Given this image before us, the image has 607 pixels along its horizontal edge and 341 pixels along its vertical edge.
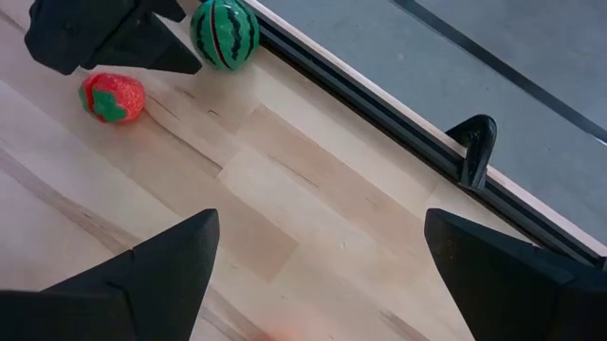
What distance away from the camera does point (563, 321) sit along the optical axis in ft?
0.200

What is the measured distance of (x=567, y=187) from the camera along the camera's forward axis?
1345mm

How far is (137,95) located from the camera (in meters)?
0.269

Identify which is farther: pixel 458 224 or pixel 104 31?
pixel 104 31

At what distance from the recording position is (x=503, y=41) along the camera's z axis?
1532mm

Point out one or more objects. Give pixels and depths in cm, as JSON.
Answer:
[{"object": "strawberry", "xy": [113, 98], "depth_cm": 25.2}]

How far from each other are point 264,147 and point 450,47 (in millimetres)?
1498

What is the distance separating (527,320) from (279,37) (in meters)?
0.308

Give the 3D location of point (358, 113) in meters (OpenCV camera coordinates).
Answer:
(0.058, -0.058, 0.318)

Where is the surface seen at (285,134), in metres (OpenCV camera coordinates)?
(-0.017, -0.035, 0.304)

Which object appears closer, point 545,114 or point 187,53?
point 187,53

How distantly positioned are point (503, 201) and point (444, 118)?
116.6 cm

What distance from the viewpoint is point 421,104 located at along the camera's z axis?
135.5 centimetres

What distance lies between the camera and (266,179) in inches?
11.39

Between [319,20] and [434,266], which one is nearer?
[434,266]

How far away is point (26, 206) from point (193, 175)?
0.448 ft

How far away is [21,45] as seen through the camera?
0.951 feet

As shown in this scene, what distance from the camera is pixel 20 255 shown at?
24.5cm
